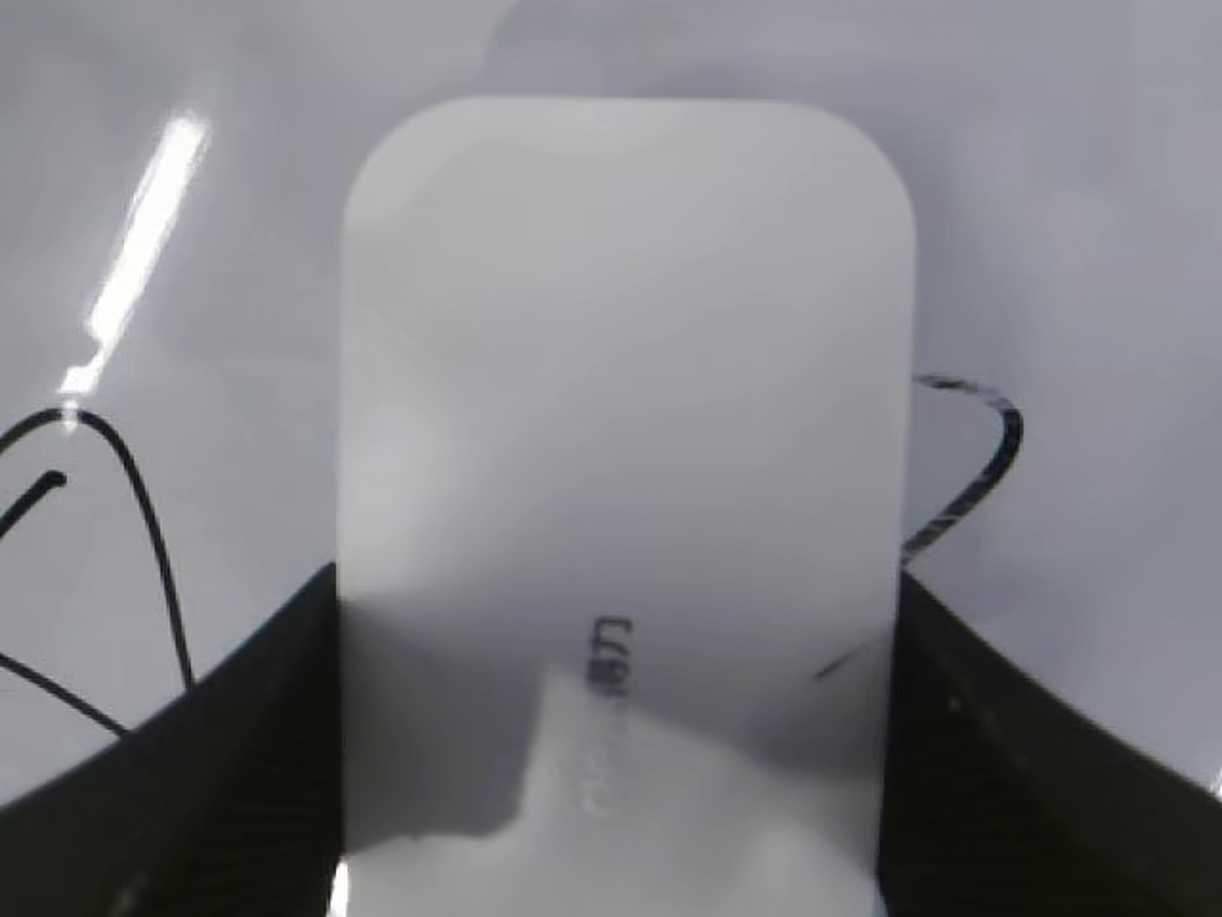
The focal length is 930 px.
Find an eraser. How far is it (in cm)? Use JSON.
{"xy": [623, 476], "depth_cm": 10.6}
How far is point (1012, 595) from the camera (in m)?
0.129
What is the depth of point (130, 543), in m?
0.138
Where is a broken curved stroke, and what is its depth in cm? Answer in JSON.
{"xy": [1011, 438], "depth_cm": 12.7}
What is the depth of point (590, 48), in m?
0.119
